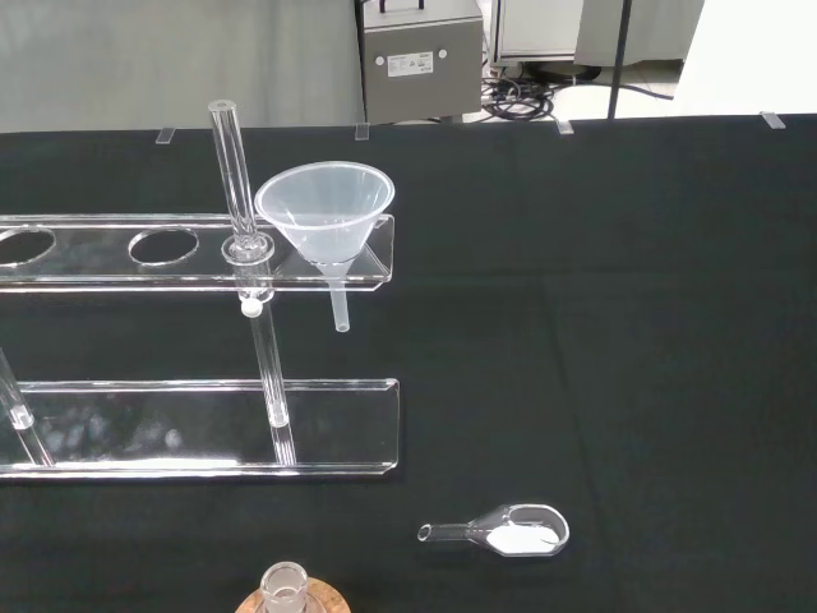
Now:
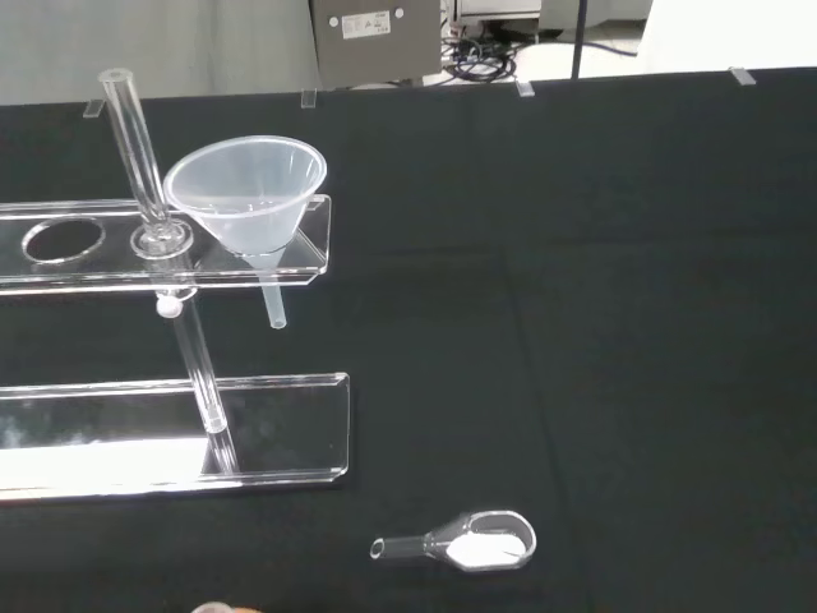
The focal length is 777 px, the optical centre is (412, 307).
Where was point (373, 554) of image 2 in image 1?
[420, 538]
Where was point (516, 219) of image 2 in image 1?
[554, 245]
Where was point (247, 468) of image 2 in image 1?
[305, 459]
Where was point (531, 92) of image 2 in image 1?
[570, 130]
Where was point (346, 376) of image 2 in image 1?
[396, 382]
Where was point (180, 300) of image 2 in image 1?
[261, 302]
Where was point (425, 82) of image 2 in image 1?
[465, 119]
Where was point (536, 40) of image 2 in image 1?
[574, 81]
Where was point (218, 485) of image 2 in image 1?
[280, 473]
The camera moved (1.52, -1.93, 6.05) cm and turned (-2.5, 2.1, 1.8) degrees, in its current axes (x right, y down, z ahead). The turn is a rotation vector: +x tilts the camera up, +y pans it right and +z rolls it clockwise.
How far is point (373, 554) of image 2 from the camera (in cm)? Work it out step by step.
Match in image 1: (420, 538)
Lens distortion: small
Without the rotation = (420, 538) rotated by (2.5, -2.1, -1.8) degrees = (398, 502)
Disparity in y = 502 - 554 = -52 px
Pixels from centre = 502 - 307 = 195 px
Depth = (focal length × move down - pixels from centre × move ahead) / disparity = (777 × (-1.93) - 195 × 6.05) / (-52) = (-1499.61 - 1179.75) / (-52) = -2679.36 / (-52) = 51.5 cm
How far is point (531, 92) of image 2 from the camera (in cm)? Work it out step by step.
Match in image 1: (570, 130)
Lens distortion: small
Without the rotation = (570, 130) rotated by (2.5, -2.1, -1.8) degrees = (536, 91)
Disparity in x = 536 - 531 = 5 px, too small to triangulate
Depth by eye ≈ 97.2 cm
